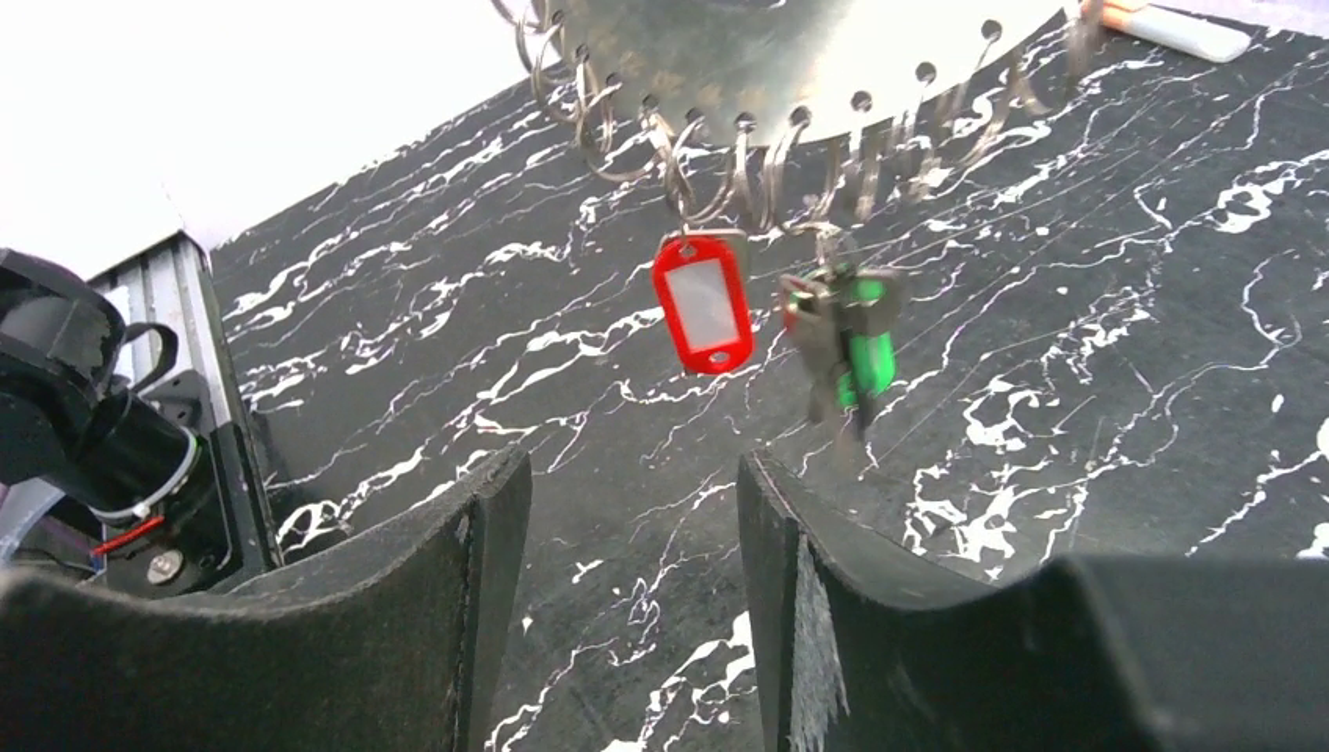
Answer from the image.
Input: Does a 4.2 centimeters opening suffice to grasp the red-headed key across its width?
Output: Yes
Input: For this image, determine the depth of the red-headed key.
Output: 16.5 centimeters
